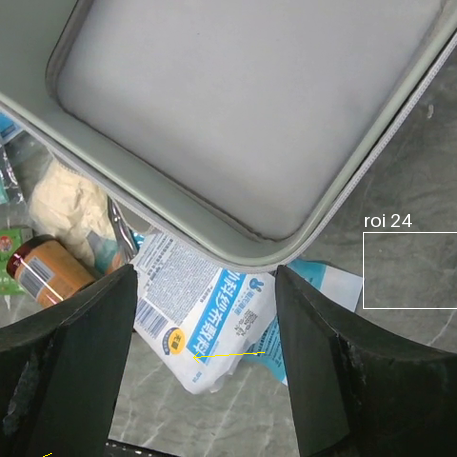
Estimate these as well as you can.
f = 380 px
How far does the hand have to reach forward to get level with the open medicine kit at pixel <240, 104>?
6.3 inches
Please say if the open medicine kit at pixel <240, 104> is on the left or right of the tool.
right
